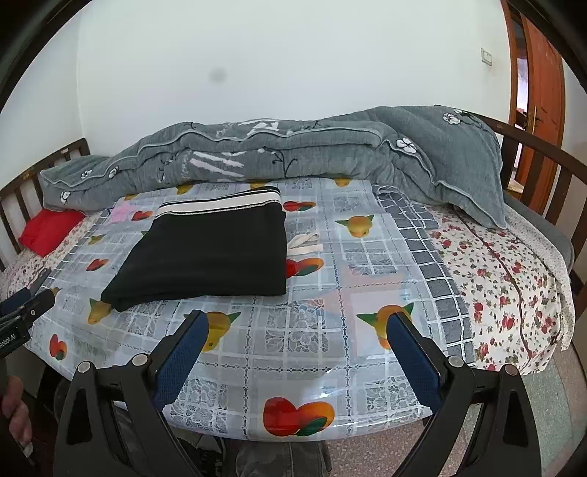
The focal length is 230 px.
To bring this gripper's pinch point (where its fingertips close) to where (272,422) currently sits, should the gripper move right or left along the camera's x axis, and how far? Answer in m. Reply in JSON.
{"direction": "left", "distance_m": 0.031}

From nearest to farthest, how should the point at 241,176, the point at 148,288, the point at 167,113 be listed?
the point at 148,288, the point at 241,176, the point at 167,113

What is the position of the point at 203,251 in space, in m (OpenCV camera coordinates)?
(-0.163, 0.005, 0.370)

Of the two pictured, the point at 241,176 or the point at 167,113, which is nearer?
the point at 241,176

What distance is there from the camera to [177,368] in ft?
0.239

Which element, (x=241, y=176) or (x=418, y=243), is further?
(x=241, y=176)

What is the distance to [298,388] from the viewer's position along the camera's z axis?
0.780 ft

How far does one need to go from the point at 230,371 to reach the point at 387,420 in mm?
209

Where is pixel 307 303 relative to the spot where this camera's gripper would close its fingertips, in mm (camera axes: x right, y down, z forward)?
(13, 41, 184)

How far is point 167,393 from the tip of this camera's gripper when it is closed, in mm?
86

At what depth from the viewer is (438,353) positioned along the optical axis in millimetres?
71

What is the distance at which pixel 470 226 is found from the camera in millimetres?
481

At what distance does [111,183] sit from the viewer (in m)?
0.645

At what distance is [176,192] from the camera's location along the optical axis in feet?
2.152

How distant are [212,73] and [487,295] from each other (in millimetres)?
1134

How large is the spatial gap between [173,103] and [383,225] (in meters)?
0.993

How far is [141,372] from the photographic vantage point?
0.057 m

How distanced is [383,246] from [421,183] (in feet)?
1.014

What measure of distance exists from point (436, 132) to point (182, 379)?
78.9 cm

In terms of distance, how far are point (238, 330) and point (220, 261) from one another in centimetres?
12.0

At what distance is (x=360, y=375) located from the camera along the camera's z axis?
0.800ft

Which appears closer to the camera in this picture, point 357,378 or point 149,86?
point 357,378

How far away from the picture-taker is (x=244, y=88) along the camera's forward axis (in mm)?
730

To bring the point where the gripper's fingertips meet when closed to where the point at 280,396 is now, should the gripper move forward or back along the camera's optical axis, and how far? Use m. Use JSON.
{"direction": "forward", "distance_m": 0.103}

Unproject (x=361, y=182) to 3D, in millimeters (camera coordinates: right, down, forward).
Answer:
(188, -195, 629)

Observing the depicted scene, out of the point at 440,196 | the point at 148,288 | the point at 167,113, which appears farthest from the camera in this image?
the point at 167,113

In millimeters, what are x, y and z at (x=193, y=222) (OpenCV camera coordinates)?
(-218, -57, 439)
